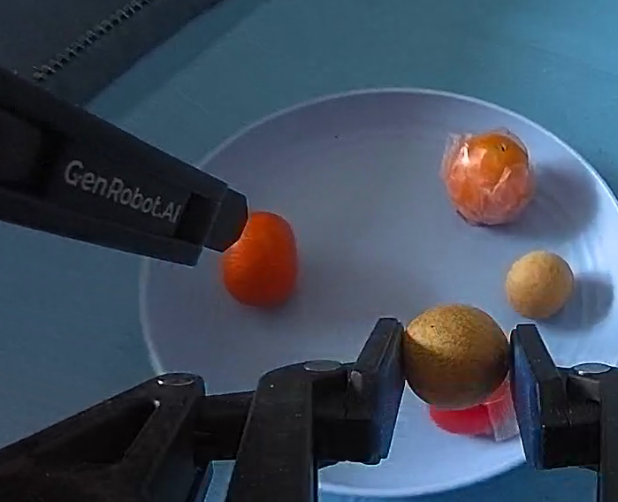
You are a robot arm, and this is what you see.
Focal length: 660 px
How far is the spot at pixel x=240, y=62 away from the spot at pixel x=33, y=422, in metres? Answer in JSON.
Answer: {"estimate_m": 0.221}
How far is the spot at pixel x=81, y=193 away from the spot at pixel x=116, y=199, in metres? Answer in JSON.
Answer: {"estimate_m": 0.008}
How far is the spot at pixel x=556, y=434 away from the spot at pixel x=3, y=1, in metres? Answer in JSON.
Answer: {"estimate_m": 0.325}
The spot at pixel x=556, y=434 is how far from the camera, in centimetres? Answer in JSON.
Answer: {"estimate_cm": 9.1}
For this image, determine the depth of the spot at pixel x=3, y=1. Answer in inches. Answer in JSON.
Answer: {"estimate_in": 11.8}
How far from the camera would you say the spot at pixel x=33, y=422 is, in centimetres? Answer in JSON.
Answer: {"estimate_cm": 24.3}
